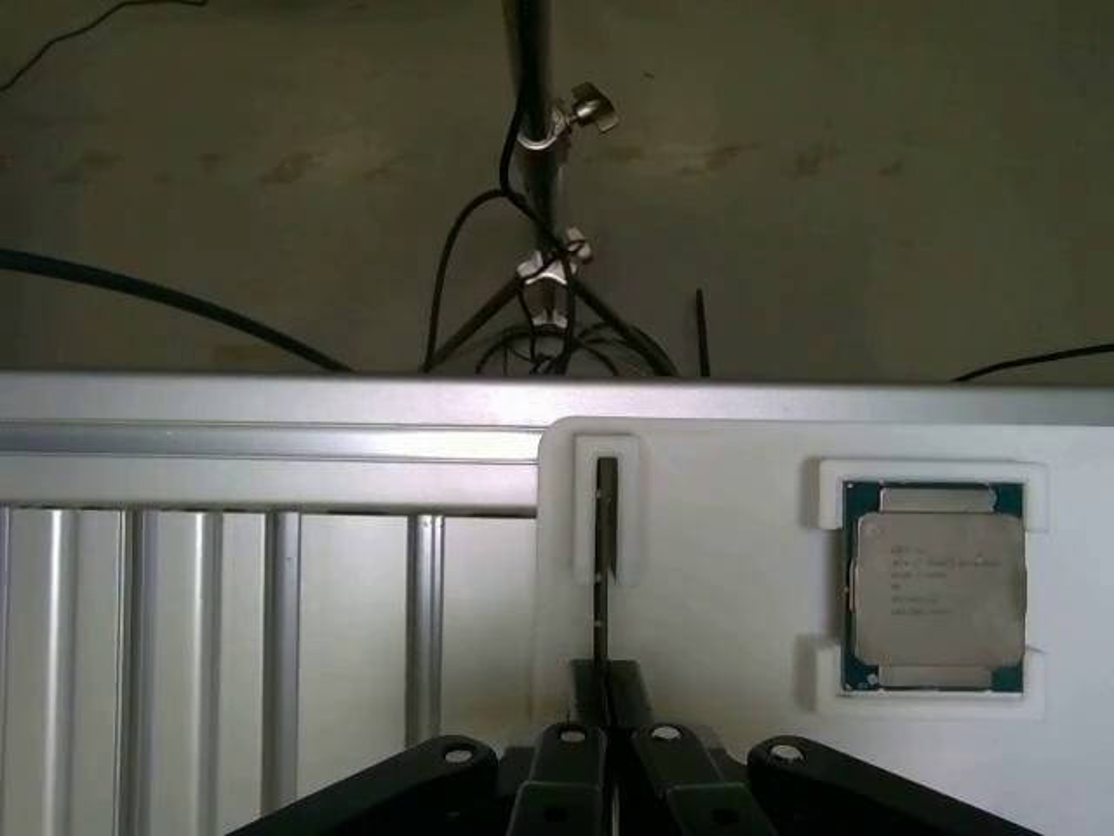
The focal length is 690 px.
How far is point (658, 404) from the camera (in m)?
0.187
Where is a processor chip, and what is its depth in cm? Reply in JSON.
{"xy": [933, 617], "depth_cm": 16.7}
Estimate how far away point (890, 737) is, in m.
0.178
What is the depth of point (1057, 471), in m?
0.181
